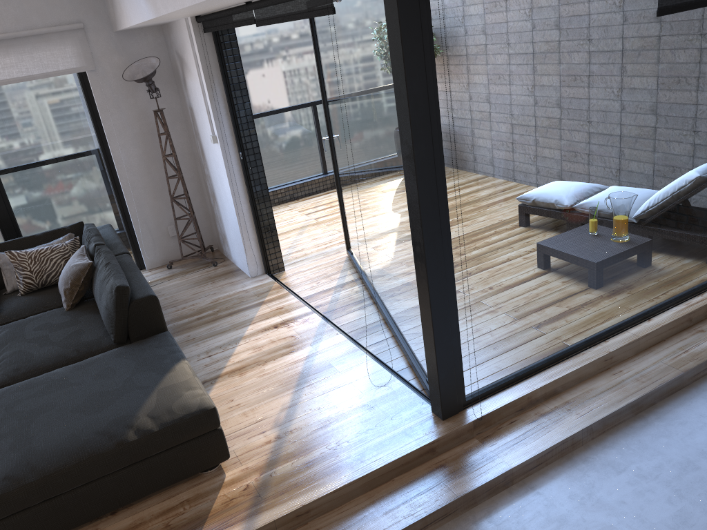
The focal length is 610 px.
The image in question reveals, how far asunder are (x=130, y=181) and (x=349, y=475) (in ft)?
12.2

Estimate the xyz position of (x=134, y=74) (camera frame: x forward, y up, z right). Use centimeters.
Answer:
(501, 164, -179)

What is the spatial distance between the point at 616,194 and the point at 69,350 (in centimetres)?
317

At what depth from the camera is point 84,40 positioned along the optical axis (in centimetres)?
495

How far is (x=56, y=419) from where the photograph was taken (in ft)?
9.39

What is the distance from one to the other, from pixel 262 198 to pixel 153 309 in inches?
66.6

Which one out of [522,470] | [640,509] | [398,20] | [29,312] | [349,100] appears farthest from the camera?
[29,312]

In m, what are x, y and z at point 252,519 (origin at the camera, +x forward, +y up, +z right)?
(2.61, -1.05, -0.43)

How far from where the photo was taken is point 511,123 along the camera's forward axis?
276cm

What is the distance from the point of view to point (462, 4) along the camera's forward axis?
2467 mm

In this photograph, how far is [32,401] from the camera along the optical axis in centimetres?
305

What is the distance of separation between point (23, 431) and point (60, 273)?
1956 millimetres

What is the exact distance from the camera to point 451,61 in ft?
8.27

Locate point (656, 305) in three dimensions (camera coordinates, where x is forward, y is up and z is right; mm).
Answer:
(3673, -186, 1816)

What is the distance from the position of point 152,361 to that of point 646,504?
246cm

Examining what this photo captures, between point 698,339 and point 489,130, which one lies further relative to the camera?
point 698,339

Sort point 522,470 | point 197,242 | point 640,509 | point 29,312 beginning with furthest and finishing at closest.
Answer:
1. point 197,242
2. point 29,312
3. point 522,470
4. point 640,509

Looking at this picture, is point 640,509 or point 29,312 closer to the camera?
point 640,509

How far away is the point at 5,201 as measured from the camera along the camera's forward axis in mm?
5069

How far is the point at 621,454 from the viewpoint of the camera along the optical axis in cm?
293

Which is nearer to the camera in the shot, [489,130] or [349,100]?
[489,130]

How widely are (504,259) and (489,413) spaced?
77 centimetres

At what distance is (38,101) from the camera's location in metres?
5.00
